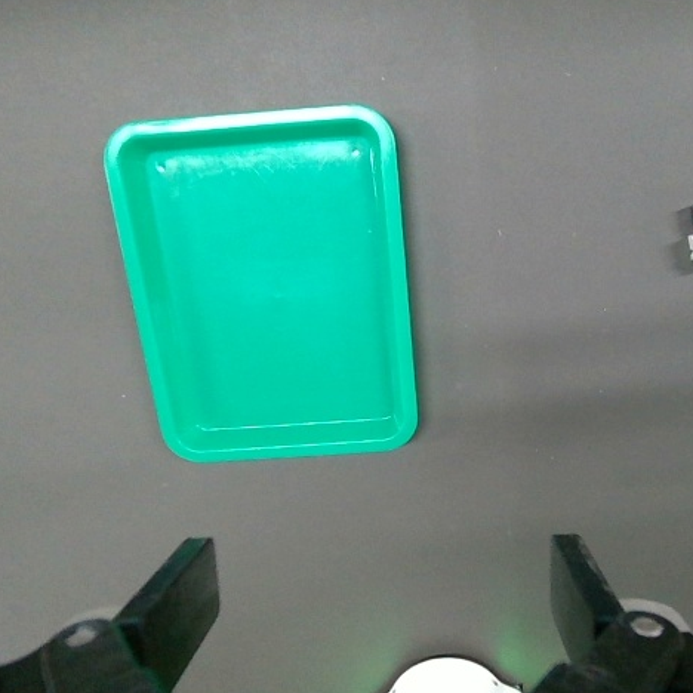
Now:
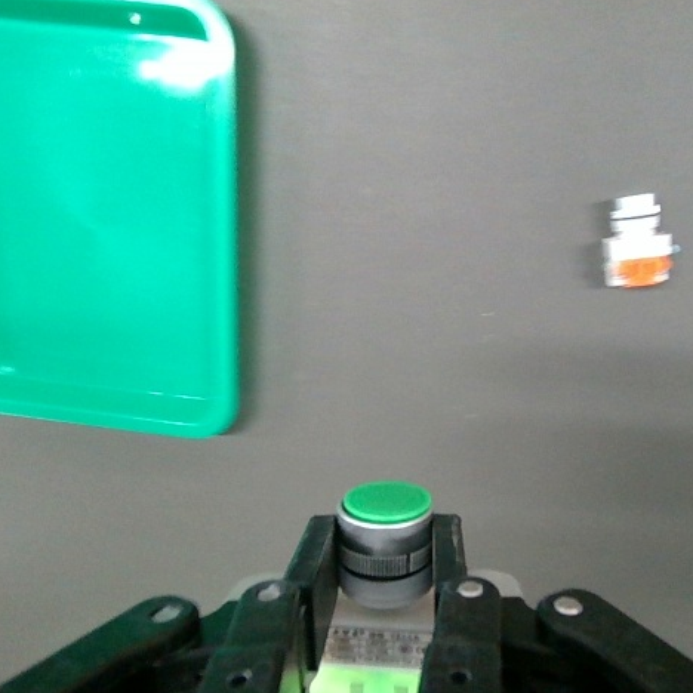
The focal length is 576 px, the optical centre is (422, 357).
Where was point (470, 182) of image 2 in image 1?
[579, 212]
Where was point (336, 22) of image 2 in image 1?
[463, 109]
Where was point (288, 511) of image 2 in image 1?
[460, 497]
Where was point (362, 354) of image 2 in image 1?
[508, 359]
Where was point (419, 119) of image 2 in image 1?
[535, 171]
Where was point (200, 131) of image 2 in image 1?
[363, 207]
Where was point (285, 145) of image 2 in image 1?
[431, 208]
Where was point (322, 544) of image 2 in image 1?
on the gripper
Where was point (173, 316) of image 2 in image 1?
[352, 356]
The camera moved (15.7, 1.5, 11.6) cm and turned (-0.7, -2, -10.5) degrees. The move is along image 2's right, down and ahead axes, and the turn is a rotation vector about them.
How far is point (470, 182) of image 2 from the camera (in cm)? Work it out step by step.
Match in image 1: (579, 212)
Lens distortion: small
With the camera's turn undone = (579, 212) rotated by (0.7, 2, 10.5) degrees = (626, 236)
Shift in x = 626 − 470 = 156 px
Pixels from centre = 626 − 422 = 204 px
Depth = (focal length × move right − pixels from centre × move ahead) / shift = (576 × 15.7 − 204 × 11.6) / 156 = (9043.2 − 2366.4) / 156 = 6676.8 / 156 = 42.8 cm
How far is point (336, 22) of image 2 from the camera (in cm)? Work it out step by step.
Match in image 1: (463, 109)
Lens distortion: small
With the camera's turn undone = (463, 109) rotated by (0.7, 2, 10.5) degrees = (529, 113)
Shift in x = 529 − 336 = 193 px
Pixels from centre = 529 − 422 = 107 px
Depth = (focal length × move right − pixels from centre × move ahead) / shift = (576 × 15.7 − 107 × 11.6) / 193 = (9043.2 − 1241.2) / 193 = 7802 / 193 = 40.4 cm
